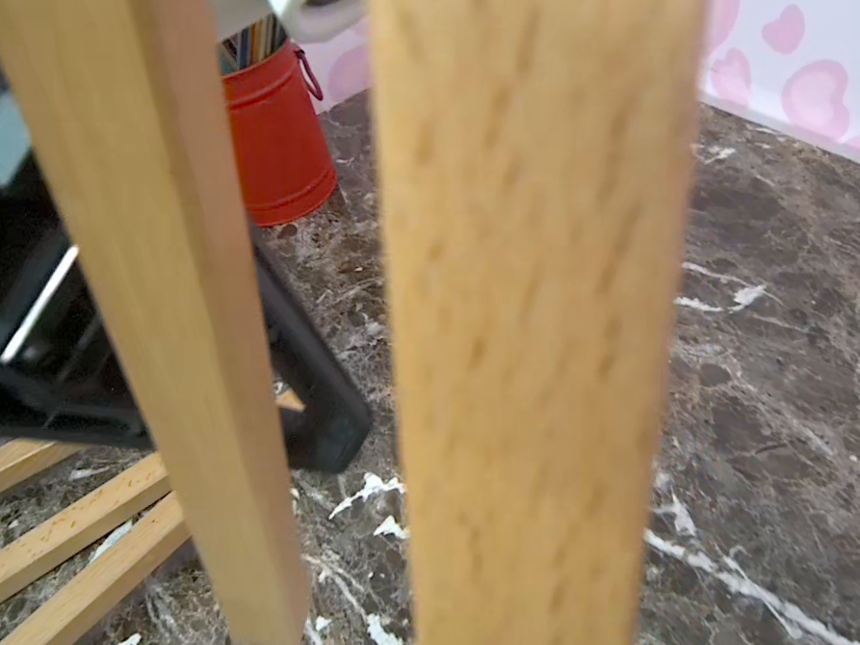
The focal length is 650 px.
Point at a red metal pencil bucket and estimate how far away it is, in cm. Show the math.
Location: (280, 148)
Edges: (267, 57), (294, 219)
Size in the image = √((294 − 267)² + (219 − 57)²) = 164 px
True size ≈ 11.4 cm
Distance = focal length × true size / size in the image = 650 × 11.4 / 164 = 45.2 cm
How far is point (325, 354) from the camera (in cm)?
15.2
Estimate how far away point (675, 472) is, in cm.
32.8
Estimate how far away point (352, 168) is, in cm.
55.1
